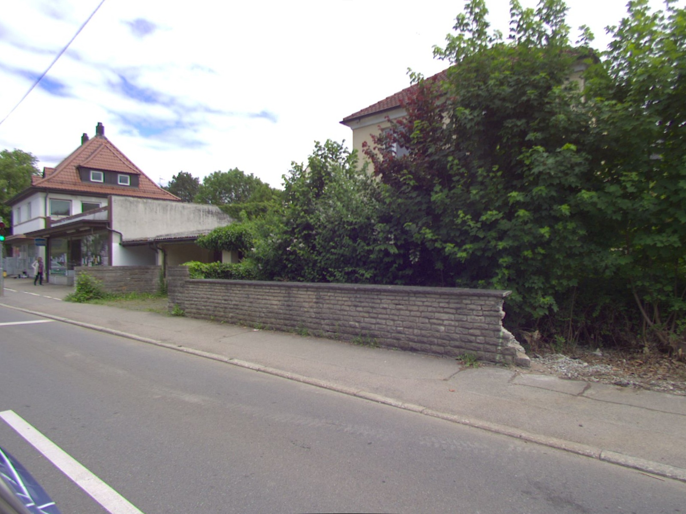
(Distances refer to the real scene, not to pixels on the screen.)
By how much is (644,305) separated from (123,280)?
17490 millimetres

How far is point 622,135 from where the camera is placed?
605cm

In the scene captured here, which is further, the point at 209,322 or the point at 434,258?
the point at 209,322

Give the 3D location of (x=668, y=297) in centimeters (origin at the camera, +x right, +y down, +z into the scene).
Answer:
(507, 61, 657)

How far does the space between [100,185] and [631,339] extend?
37.6m

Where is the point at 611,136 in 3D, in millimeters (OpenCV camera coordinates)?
(3907, -1699, 6147)

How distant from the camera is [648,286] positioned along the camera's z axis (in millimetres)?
6743

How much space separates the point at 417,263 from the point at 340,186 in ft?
8.72

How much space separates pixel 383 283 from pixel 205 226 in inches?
741

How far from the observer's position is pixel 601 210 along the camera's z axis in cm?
628

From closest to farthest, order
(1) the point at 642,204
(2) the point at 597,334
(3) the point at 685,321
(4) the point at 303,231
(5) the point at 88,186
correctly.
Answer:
(1) the point at 642,204 < (3) the point at 685,321 < (2) the point at 597,334 < (4) the point at 303,231 < (5) the point at 88,186

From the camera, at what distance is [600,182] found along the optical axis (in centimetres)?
673

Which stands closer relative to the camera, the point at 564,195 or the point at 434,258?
the point at 564,195

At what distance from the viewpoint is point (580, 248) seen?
6714mm

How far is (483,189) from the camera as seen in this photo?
685 centimetres

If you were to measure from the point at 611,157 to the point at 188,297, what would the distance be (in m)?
9.47

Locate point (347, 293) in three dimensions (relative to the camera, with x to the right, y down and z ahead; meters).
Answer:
(0.08, 0.63, 7.47)

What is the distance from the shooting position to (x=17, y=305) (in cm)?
1546

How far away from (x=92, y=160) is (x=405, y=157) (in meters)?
35.2

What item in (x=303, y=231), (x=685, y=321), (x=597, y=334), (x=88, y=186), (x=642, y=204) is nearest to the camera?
(x=642, y=204)

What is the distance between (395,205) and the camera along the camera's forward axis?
25.7 ft

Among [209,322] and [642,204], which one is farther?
[209,322]

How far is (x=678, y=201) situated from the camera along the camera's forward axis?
6.30 meters
